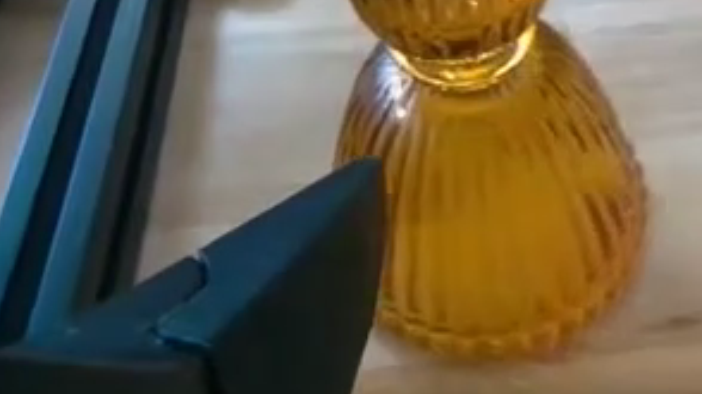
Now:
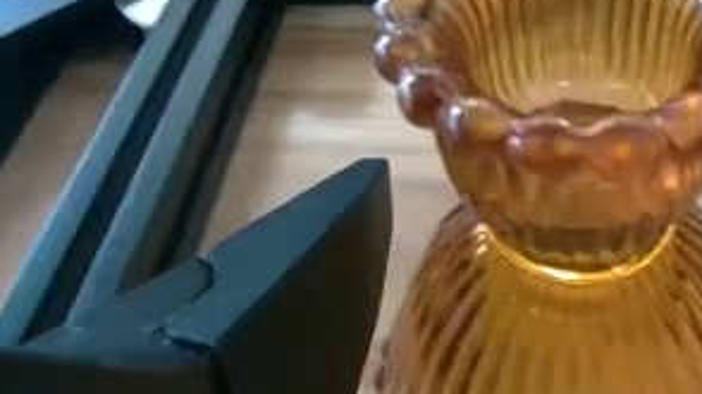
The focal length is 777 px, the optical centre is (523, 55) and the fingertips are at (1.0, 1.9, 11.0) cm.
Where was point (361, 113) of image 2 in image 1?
[287, 5]
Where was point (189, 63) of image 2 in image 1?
out of view
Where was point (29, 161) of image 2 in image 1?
out of view
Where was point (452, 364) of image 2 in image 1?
[385, 174]
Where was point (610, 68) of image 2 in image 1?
out of view
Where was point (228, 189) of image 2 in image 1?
[180, 85]
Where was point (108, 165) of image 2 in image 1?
[71, 74]
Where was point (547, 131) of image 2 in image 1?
out of view
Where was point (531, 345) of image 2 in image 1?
[442, 141]
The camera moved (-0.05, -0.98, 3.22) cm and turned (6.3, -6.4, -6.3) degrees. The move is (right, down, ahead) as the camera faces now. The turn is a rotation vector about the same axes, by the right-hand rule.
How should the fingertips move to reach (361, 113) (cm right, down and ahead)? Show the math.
Match in image 1: (287, 5)
Lens distortion: small
Corrected for the turn = (287, 5) rotated by (-6.3, 6.4, 6.3) degrees = (381, 70)
Shift in y = 70 − 113 = -43 px
Pixels from centre = 70 − 55 = 15 px
Depth = (focal length × move down − pixels from centre × move ahead) ÷ shift = (777 × (-0.98) − 15 × 3.22) ÷ (-43) = (-761.46 − 48.3) ÷ (-43) = -809.76 ÷ (-43) = 18.8 cm
Right of the camera = (x − centre x) × depth ÷ focal length = (361 − 523) × 18.8 ÷ 777 = -3.9 cm
Down from the camera = (y − centre y) × depth ÷ focal length = (113 − 55) × 18.8 ÷ 777 = 1.4 cm
From the fingertips = (right, down, depth) − fingertips = (-3.9, 1.4, 18.8) − (1.0, 1.9, 11.0) = (-4.9, -0.5, 7.8) cm
Between the fingers? no
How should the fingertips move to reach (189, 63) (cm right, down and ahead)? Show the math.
Match in image 1: out of view, so can't triangulate
Depth by eye ≈ 18.1 cm
Right of the camera = (x − centre x) × depth ÷ focal length = (189 − 523) × 18.1 ÷ 777 = -7.8 cm
Down from the camera = (y − centre y) × depth ÷ focal length = (63 − 55) × 18.1 ÷ 777 = 0.2 cm
From the fingertips = (right, down, depth) − fingertips = (-7.8, 0.2, 18.1) − (1.0, 1.9, 11.0) = (-8.8, -1.7, 7.1) cm
Between the fingers? no
